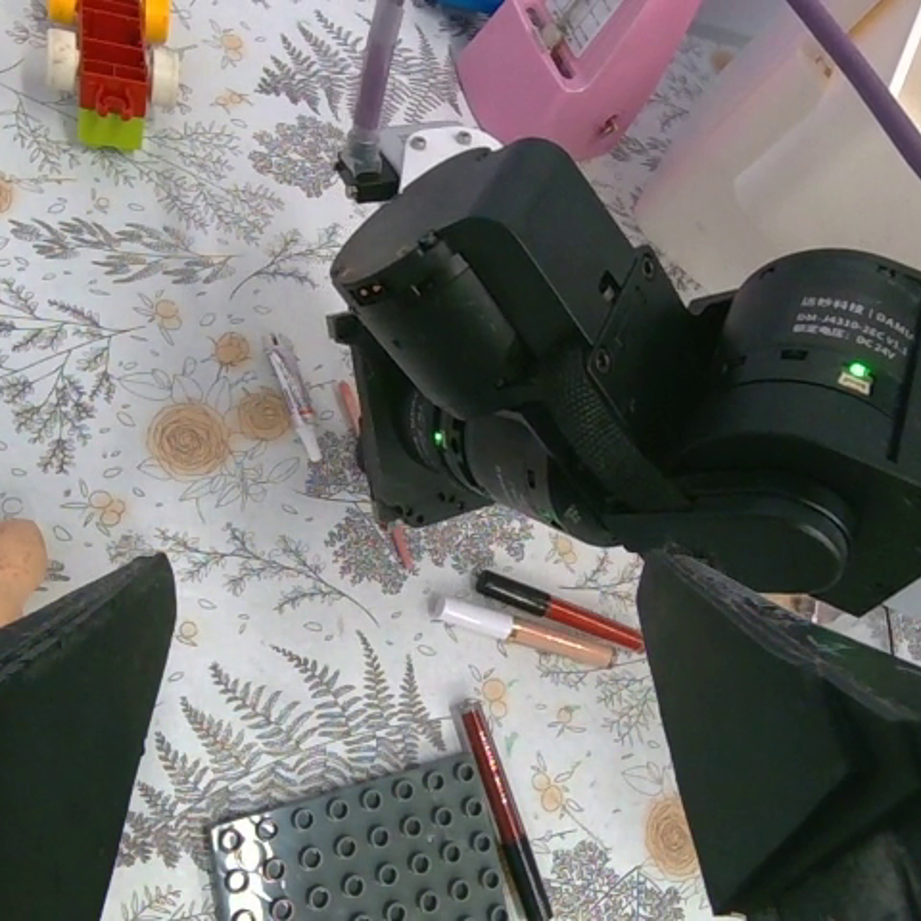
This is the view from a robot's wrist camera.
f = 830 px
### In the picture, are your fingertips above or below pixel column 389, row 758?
Above.

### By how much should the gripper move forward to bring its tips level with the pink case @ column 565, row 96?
422 mm.

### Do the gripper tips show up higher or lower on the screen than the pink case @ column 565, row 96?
Lower.

